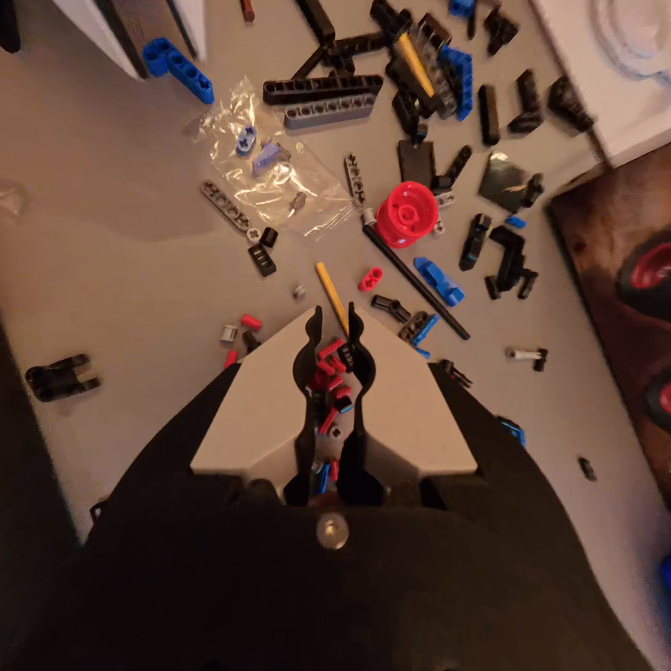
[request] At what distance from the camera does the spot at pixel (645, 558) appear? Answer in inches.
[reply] 8.4 in
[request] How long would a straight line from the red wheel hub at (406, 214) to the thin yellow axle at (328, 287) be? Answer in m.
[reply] 0.064 m
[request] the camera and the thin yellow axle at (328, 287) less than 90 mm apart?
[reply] No
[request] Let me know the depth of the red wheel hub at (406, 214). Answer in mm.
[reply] 164 mm
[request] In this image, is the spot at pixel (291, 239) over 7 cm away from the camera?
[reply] Yes
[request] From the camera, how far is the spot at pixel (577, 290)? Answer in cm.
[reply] 20.7 cm
